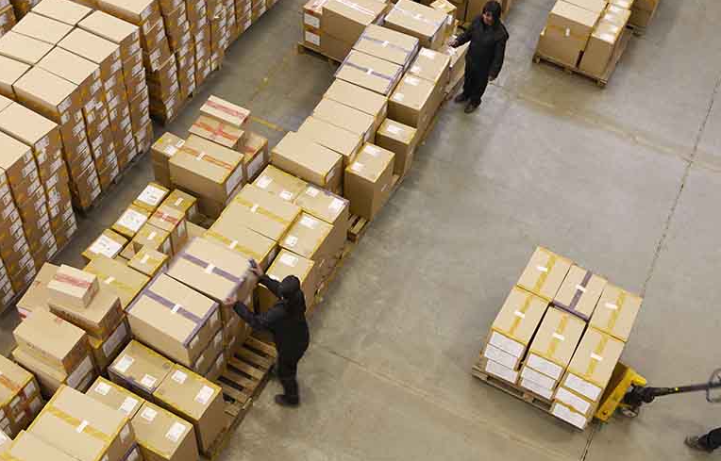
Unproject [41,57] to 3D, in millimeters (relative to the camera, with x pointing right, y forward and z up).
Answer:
(-2777, 6981, 1507)

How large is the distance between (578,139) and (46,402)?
6.19 metres

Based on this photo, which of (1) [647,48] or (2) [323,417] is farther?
(1) [647,48]

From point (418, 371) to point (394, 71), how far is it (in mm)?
3152

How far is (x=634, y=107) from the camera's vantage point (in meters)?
9.57

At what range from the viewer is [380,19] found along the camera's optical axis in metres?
8.97

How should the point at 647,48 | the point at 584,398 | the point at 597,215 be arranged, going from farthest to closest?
1. the point at 647,48
2. the point at 597,215
3. the point at 584,398

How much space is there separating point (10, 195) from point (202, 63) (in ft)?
9.93

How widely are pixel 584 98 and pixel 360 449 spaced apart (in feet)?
17.3

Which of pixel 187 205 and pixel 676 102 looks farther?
pixel 676 102

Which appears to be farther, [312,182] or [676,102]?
[676,102]

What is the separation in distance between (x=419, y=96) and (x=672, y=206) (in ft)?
9.83

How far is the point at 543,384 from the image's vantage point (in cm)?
666

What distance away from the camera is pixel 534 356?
6.56m

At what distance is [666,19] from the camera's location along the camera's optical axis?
10793 millimetres

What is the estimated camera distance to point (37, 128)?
21.4 ft

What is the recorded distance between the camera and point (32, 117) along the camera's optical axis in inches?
260

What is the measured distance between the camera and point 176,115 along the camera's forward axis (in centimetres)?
869

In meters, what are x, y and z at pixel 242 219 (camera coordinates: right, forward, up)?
(-1.02, 6.91, 0.10)

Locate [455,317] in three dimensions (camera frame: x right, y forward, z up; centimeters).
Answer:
(88, 747, -81)

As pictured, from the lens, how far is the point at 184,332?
19.5 ft

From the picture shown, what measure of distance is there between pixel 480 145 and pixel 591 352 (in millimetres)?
3107

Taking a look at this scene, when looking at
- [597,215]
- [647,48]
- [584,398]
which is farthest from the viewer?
[647,48]
